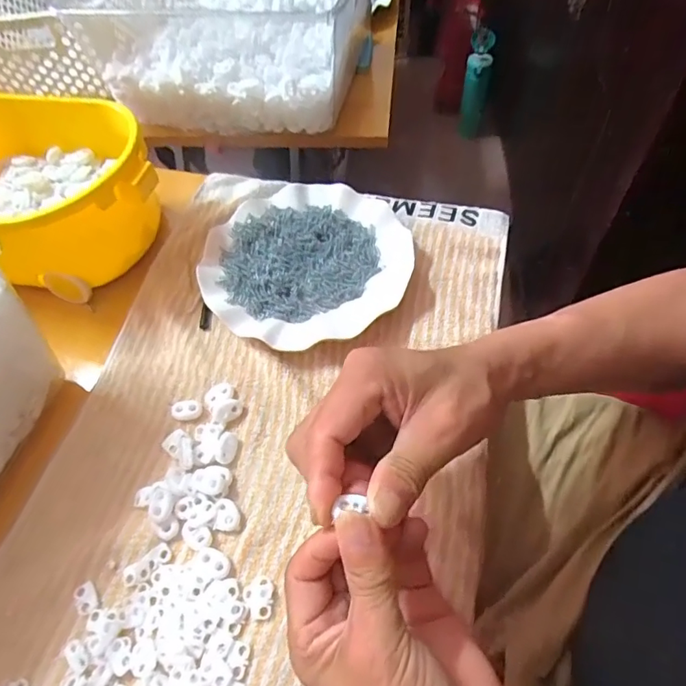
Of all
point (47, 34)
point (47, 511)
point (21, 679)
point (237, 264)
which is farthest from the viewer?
point (47, 34)

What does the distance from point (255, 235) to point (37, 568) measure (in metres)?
0.30

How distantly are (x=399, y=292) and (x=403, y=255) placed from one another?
0.04 m

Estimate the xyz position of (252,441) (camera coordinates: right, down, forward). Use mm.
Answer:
(-66, 72, 360)

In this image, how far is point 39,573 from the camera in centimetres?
32.2

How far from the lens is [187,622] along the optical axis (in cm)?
29.3

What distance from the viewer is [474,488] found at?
0.33 metres

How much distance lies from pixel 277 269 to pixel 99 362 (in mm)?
241

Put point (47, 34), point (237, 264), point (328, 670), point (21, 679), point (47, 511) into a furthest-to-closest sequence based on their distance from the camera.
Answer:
point (47, 34)
point (237, 264)
point (47, 511)
point (21, 679)
point (328, 670)

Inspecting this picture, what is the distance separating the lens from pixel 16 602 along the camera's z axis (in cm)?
31.1

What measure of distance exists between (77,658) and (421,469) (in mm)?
235

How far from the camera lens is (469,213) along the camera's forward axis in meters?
0.48

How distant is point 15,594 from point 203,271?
0.864 feet

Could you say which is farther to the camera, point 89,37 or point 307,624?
point 89,37

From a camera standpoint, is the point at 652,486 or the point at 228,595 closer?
the point at 228,595

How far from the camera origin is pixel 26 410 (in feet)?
1.18

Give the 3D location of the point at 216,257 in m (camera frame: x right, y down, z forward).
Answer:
(-0.114, -0.076, 0.443)

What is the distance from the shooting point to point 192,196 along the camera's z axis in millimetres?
525

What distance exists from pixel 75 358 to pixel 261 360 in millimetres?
245

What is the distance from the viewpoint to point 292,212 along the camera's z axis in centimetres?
47.2

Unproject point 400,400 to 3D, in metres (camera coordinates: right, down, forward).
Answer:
(0.029, 0.029, 0.246)

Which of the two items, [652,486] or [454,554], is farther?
[652,486]

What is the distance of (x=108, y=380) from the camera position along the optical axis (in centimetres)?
39.7
